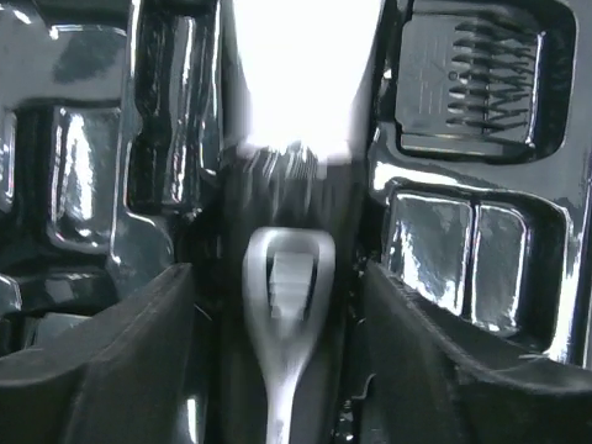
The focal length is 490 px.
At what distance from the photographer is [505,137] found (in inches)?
5.93

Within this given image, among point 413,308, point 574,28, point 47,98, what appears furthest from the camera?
point 47,98

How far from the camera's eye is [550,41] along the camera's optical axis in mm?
146

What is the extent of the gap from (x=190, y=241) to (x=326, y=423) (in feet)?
0.241

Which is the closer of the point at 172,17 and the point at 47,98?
the point at 172,17

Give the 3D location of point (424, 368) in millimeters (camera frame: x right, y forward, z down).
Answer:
(23, 86, 26)

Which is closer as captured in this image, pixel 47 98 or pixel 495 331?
pixel 495 331

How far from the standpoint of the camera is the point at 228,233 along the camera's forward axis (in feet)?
0.506

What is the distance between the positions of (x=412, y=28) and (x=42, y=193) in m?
0.148

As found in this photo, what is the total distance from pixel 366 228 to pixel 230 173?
47 mm

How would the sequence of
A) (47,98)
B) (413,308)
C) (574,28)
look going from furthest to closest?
(47,98), (574,28), (413,308)

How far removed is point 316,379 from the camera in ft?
0.513

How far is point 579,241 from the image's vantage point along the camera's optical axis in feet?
0.478

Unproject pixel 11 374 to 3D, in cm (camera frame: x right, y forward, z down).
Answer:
(-3.8, 6.3, 2.0)

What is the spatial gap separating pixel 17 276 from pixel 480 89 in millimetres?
158

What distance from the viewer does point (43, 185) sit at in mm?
186

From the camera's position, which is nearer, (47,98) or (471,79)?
(471,79)

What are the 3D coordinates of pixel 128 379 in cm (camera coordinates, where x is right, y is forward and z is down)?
(-2.9, 8.5, 2.8)

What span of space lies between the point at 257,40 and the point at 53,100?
0.091 metres

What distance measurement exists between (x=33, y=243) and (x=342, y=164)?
4.59 inches

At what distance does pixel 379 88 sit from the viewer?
0.152 m

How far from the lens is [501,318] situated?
0.519 ft

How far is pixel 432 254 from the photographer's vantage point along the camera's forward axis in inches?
6.30
